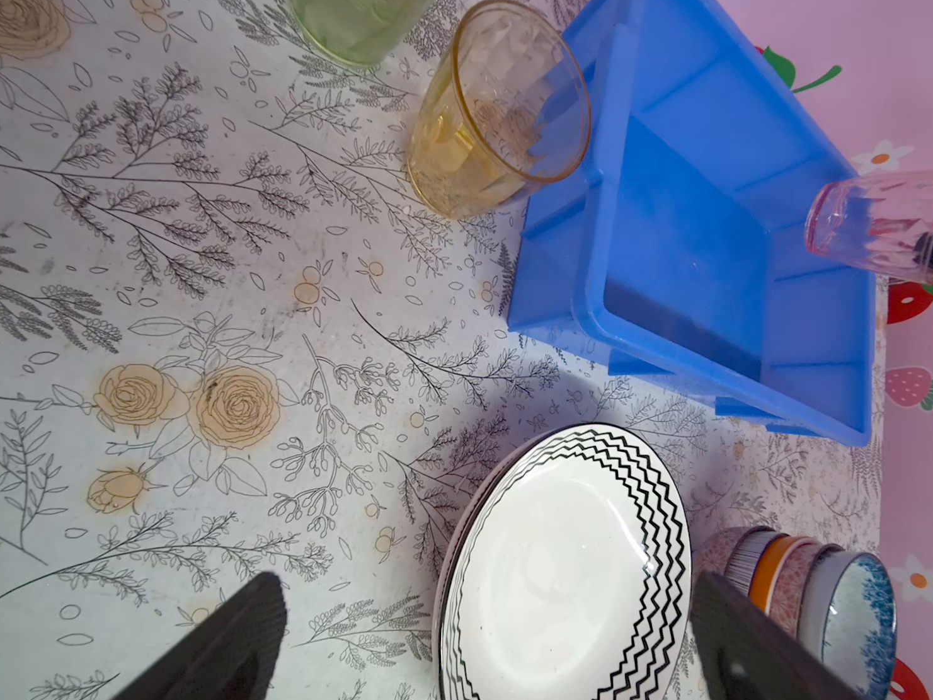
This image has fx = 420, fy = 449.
Hit the blue plastic bin located at (669, 278) from its right side, as seen in the image: would it move toward the picture's middle?
[a] no
[b] yes
-> b
Suppose a robot must pull the blue plastic bin located at (669, 278), not push it, so it lines up with the image centre. Which side of the blue plastic bin located at (669, 278) should the gripper hold, right or left?
[a] right
[b] left
-> b
